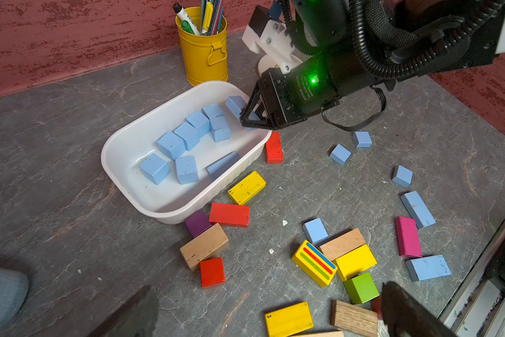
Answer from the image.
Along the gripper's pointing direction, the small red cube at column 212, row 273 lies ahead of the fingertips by 14.2 centimeters.
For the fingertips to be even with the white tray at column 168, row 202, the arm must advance 23.4 centimeters.
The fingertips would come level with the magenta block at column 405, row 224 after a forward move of 23.7 centimeters.
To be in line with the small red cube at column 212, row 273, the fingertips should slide 7.4 centimeters to the left.
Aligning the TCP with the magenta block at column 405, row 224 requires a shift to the right.
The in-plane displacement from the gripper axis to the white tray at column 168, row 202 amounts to 16.1 centimeters to the left and 12.3 centimeters down.
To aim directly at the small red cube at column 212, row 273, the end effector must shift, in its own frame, down.
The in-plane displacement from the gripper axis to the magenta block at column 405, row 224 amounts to 23.0 centimeters to the right and 16.8 centimeters down.
